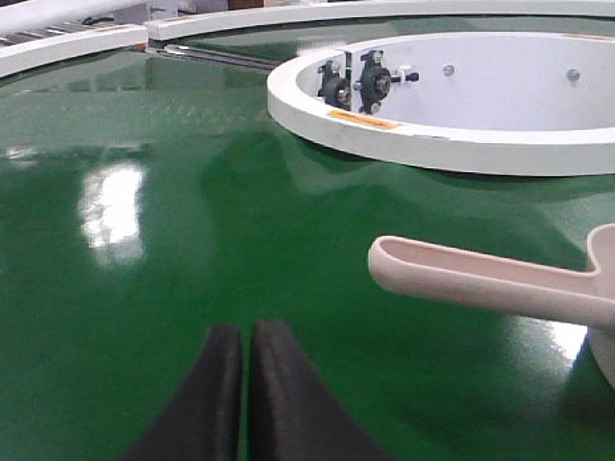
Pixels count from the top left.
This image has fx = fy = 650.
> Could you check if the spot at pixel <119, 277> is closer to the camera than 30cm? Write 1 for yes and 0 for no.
0
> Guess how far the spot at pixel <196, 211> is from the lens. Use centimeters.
57.8cm
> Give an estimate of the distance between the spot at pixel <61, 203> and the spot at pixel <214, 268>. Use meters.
0.201m
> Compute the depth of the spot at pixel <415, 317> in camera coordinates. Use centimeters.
42.7cm
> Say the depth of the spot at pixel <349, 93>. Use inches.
40.0in
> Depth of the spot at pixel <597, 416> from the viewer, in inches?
13.8in
